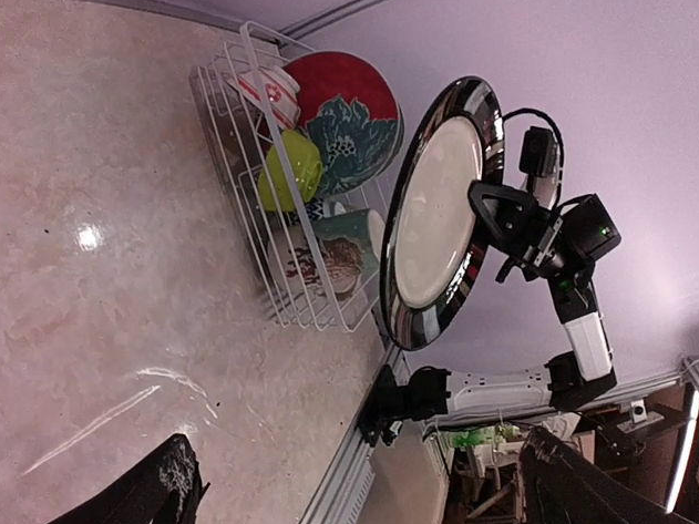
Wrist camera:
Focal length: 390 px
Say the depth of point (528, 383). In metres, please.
0.617m
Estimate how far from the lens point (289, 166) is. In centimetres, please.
42.0cm
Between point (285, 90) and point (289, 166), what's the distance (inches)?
4.5in
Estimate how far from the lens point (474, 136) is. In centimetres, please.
31.7cm
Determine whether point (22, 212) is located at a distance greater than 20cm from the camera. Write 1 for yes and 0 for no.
1
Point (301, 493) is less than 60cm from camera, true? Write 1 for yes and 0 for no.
1
